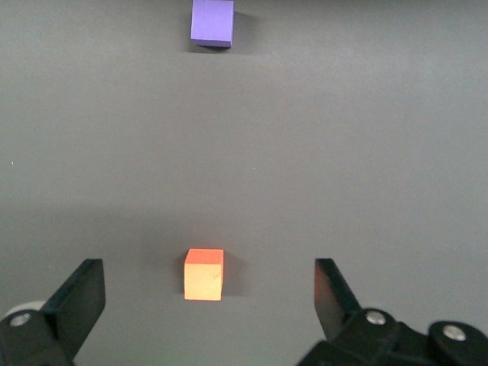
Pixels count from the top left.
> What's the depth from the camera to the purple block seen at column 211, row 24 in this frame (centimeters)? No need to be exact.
Looks like 53 centimeters.
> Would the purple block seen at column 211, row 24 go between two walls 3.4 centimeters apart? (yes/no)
no
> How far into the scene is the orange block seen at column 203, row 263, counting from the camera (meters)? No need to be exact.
The orange block seen at column 203, row 263 sits about 0.58 meters away.
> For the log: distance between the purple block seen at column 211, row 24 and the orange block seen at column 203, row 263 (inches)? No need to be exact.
Close to 15 inches.
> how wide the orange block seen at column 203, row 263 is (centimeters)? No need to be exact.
Looks like 6 centimeters.
